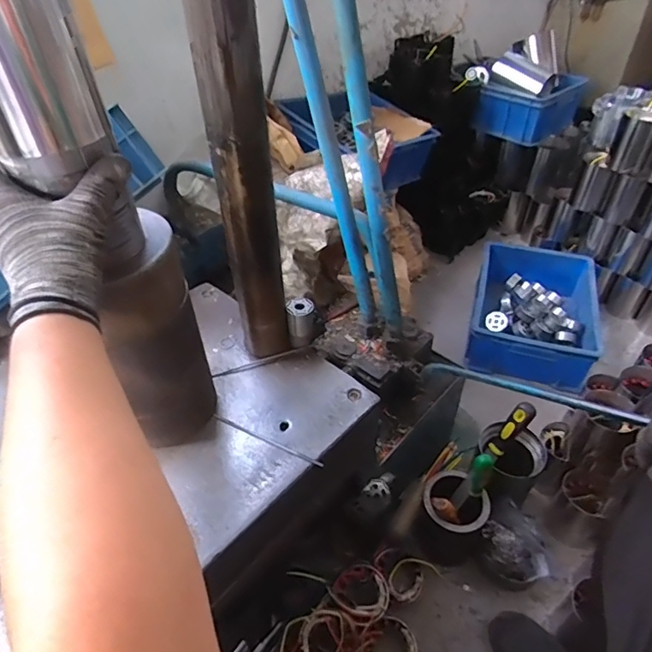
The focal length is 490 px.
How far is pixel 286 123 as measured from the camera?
1.165 m

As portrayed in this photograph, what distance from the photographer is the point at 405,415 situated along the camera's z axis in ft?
2.808

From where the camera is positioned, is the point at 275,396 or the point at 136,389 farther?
the point at 275,396

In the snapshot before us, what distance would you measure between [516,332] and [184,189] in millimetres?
874

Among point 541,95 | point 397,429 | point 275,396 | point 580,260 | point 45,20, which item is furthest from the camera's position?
point 541,95

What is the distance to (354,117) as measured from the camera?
59.2 centimetres

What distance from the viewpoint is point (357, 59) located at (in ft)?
1.821

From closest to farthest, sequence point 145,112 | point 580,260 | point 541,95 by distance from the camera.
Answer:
1. point 145,112
2. point 580,260
3. point 541,95

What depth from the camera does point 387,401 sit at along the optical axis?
2.807ft

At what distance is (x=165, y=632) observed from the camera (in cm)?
20.0

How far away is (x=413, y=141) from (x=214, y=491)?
111.3 centimetres

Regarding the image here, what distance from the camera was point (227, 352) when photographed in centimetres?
71.2

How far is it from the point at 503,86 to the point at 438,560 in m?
1.401

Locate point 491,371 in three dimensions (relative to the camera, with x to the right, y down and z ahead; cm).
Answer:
(42.1, 11.7, 123.8)

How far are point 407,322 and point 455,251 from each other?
885 millimetres

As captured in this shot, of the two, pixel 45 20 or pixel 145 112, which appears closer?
pixel 45 20

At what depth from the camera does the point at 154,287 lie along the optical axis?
0.457 m

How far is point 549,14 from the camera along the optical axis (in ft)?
7.682

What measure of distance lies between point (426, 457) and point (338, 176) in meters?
0.616

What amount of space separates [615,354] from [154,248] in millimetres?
1282

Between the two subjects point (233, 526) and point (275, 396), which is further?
point (275, 396)

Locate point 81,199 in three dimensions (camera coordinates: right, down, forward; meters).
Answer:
(-0.184, -0.095, 0.367)

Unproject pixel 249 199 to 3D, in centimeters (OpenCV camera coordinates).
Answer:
(-8.5, -14.0, 54.1)
